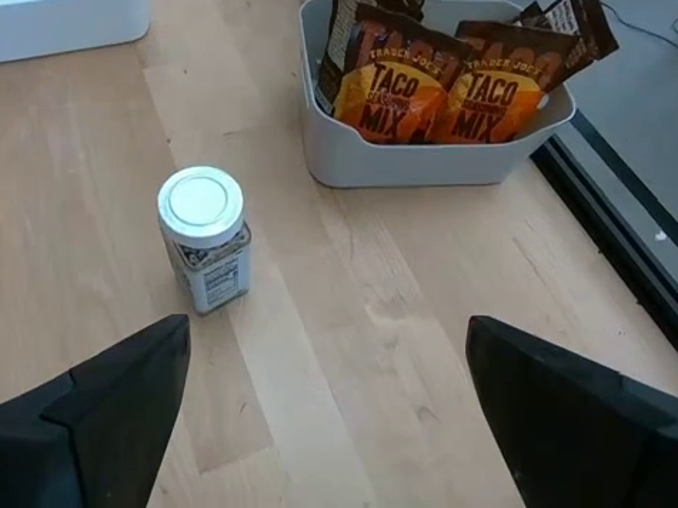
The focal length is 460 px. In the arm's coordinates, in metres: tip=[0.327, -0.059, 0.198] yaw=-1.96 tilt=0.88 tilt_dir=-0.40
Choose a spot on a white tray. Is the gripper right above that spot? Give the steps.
White tray: pixel (350, 163)
Where the gripper would land: (295, 447)
Gap right in the picture ≈ 0.041 m
Gap up in the picture ≈ 0.193 m
Picture right, in the arm's axes = (cos(yaw), sin(yaw)) = (cos(-1.96), sin(-1.96)) = (-0.379, -0.925)
Picture up, in the arm's axes = (-sin(yaw), cos(yaw)) = (0.925, -0.379)
Move = gap right × picture right + gap up × picture up = 0.041 × (-0.379, -0.925) + 0.193 × (0.925, -0.379) = (0.163, -0.111) m
Goal = tip + move = (0.327, -0.059) + (0.163, -0.111) = (0.490, -0.170) m
Length of the move = √(0.163² + (-0.111)²) = 0.197 m
Lined up (within 0.02 m)? 0.197 ≥ 0.02, so no
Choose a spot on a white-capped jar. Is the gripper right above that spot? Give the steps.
White-capped jar: pixel (201, 199)
Where the gripper would land: (295, 447)
Gap right in the picture ≈ -0.052 m
Gap up in the picture ≈ 0.106 m
Picture right, in the arm's axes = (cos(yaw), sin(yaw)) = (cos(-1.96), sin(-1.96)) = (-0.379, -0.925)
Picture up, in the arm's axes = (-sin(yaw), cos(yaw)) = (0.925, -0.379)
Move = gap right × picture right + gap up × picture up = -0.052 × (-0.379, -0.925) + 0.106 × (0.925, -0.379) = (0.118, 0.008) m
Goal = tip + move = (0.327, -0.059) + (0.118, 0.008) = (0.445, -0.051) m
Length of the move = √(0.118² + 0.008²) = 0.118 m
Lined up (within 0.02 m)? 0.118 ≥ 0.02, so no
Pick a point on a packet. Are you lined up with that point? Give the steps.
Packet: pixel (404, 59)
Where the gripper would land: (295, 447)
Gap right in the picture ≈ 0.072 m
Gap up in the picture ≈ 0.234 m
Picture right, in the arm's axes = (cos(yaw), sin(yaw)) = (cos(-1.96), sin(-1.96)) = (-0.379, -0.925)
Picture up, in the arm's axes = (-sin(yaw), cos(yaw)) = (0.925, -0.379)
Move = gap right × picture right + gap up × picture up = 0.072 × (-0.379, -0.925) + 0.234 × (0.925, -0.379) = (0.189, -0.155) m
Goal = tip + move = (0.327, -0.059) + (0.189, -0.155) = (0.516, -0.214) m
Length of the move = √(0.189² + (-0.155)²) = 0.244 m
Lined up (within 0.02 m)? 0.244 ≥ 0.02, so no
